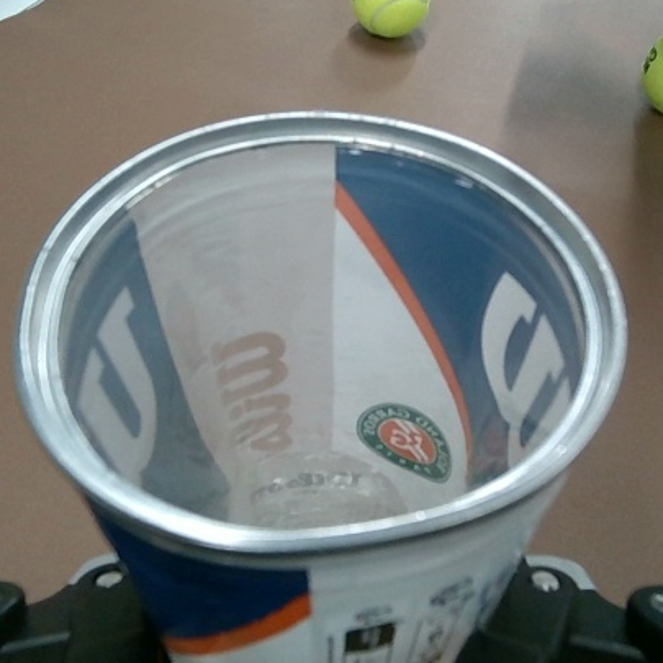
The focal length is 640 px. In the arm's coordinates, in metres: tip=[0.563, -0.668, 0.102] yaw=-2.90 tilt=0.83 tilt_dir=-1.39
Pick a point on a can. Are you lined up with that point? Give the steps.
Can: at (323, 339)
Going straight down, the gripper lands at: (339, 645)
Offset right in the picture ≈ -0.005 m
Offset up in the picture ≈ 0.024 m
Picture right, in the arm's axes = (cos(yaw), sin(yaw)) = (cos(-2.90), sin(-2.90)) = (-0.971, -0.239)
Picture up, in the arm's axes = (-sin(yaw), cos(yaw)) = (0.239, -0.971)
Move = offset right × picture right + offset up × picture up = -0.005 × (-0.971, -0.239) + 0.024 × (0.239, -0.971) = (0.011, -0.022) m
Target = tip + move = (0.563, -0.668) + (0.011, -0.022) = (0.574, -0.690) m
Length of the move = √(0.011² + (-0.022)²) = 0.025 m
Lined up (within 0.02 m)? 0.025 ≥ 0.02, so no
